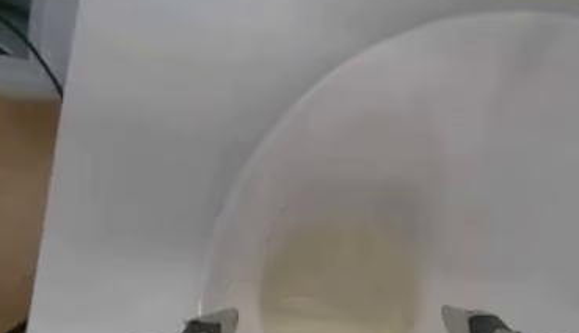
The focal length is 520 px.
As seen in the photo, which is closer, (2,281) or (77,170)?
(77,170)

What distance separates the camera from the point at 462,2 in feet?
0.906

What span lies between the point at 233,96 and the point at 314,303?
11.8cm

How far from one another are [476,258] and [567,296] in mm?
54

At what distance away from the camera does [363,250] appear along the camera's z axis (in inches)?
10.63

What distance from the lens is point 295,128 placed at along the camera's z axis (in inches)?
10.32

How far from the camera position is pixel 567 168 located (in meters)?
0.265

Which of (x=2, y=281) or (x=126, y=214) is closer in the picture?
(x=126, y=214)

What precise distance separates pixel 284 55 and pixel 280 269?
113 mm

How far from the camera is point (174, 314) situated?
27.8 centimetres

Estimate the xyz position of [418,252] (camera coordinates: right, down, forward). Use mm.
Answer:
(69, 45, 269)

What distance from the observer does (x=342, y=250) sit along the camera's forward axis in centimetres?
27.0

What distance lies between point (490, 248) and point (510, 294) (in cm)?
2.7

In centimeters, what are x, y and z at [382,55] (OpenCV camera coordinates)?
(4.7, -5.5, 26.1)

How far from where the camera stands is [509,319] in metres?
0.267

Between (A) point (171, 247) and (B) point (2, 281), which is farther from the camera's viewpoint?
(B) point (2, 281)

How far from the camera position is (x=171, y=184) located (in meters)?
0.280

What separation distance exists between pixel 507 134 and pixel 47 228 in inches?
9.80

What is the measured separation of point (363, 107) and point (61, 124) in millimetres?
161

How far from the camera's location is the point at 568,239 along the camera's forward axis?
0.266 metres

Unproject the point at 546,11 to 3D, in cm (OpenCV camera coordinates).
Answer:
(13.8, -8.3, 27.4)
